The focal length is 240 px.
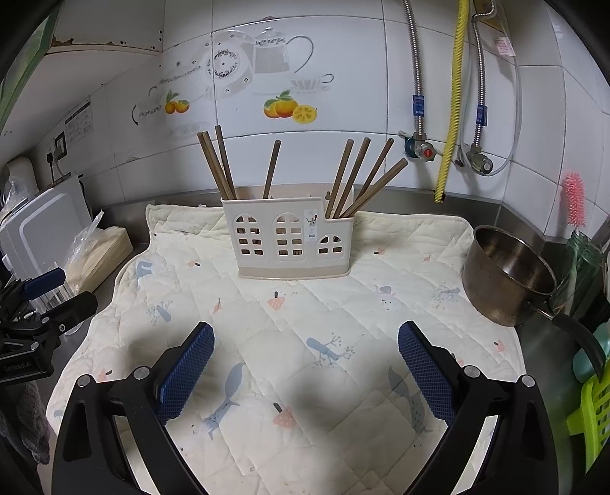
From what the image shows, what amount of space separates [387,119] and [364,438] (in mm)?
489

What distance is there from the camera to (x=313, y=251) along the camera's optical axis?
0.362 meters

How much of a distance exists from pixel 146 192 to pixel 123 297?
0.287 m

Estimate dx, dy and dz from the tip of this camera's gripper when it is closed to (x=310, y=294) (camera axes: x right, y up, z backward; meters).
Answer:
(0.008, -0.018, -0.228)

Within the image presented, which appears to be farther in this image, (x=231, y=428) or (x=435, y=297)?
(x=435, y=297)

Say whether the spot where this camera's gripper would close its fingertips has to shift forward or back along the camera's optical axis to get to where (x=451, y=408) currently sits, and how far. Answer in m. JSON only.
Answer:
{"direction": "back", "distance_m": 0.073}

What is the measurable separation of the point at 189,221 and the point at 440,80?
59.7 centimetres

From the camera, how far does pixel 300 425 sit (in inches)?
7.68

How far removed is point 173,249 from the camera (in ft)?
1.516

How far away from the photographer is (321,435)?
0.606ft

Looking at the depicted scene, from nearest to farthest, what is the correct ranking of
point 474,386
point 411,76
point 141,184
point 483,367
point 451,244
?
point 474,386 → point 483,367 → point 411,76 → point 451,244 → point 141,184

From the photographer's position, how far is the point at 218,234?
0.478m

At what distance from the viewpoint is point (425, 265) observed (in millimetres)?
403

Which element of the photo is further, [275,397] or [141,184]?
[141,184]

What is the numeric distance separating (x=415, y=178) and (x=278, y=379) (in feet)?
1.436

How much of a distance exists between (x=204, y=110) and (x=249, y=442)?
1.785ft

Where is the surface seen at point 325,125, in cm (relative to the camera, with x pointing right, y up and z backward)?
(4.0, 25.0, -38.6)

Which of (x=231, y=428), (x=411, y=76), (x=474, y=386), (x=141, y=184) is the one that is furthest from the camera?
(x=141, y=184)

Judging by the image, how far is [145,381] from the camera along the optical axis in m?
0.062

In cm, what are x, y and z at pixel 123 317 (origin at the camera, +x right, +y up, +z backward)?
(-31.2, -10.1, -30.9)

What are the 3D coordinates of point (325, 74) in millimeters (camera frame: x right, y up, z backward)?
(39, 334, -327)

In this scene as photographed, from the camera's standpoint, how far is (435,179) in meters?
0.417

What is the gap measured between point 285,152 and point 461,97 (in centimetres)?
36.6

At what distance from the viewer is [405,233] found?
44.5 centimetres

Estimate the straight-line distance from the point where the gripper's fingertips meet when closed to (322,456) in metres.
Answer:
0.157

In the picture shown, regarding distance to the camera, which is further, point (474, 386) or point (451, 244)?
point (451, 244)

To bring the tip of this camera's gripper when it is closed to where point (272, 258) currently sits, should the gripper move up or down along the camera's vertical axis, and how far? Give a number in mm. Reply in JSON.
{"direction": "up", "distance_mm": 37}
